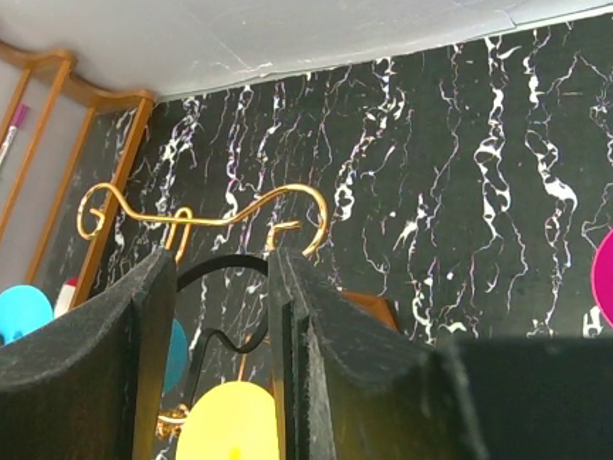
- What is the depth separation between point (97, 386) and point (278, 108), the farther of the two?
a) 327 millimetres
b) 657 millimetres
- b) 657 millimetres
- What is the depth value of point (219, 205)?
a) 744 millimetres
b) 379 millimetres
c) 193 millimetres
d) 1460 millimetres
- a) 744 millimetres
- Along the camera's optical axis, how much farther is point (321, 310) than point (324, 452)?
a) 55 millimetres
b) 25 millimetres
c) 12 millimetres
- b) 25 millimetres
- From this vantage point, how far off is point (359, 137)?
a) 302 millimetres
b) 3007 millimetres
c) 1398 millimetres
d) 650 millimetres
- d) 650 millimetres
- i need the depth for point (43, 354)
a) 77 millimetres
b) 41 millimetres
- a) 77 millimetres
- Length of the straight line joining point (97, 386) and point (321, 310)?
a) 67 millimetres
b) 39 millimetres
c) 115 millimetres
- b) 39 millimetres
